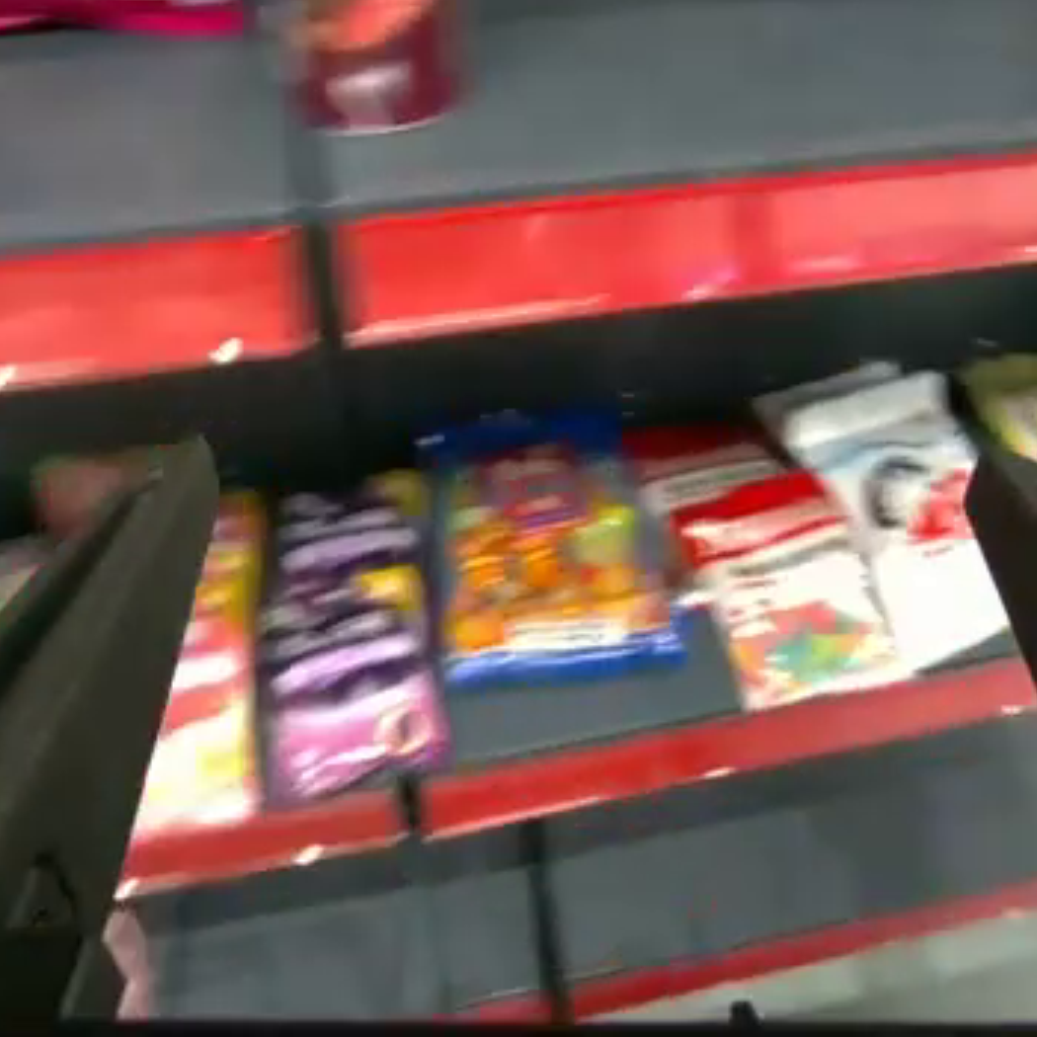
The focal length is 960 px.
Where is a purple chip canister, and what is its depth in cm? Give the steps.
Location: (371, 42)
Edges: (294, 51), (454, 51)
Size in pixels = 454 − 294 = 160 px
Actual size ≈ 5.7 cm
Distance = focal length × actual size ÷ size in pixels = 960 × 5.7 ÷ 160 = 34.2 cm
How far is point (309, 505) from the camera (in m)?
0.755
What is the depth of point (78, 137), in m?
0.343
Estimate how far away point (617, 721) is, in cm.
65.0
